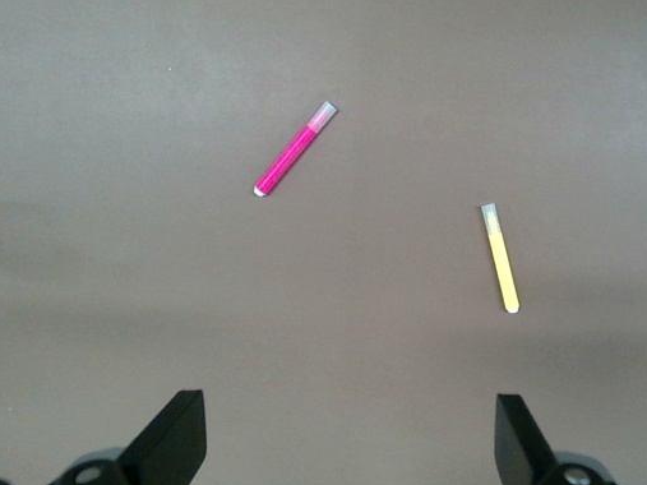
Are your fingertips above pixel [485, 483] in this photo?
Yes.

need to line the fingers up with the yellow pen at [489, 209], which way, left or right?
Confirmed: right.

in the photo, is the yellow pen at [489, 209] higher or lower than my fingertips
The yellow pen at [489, 209] is higher in the photo.

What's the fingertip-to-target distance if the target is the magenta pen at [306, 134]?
Looks like 0.436 m.

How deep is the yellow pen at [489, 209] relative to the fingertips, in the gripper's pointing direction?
Something like 0.415 m.

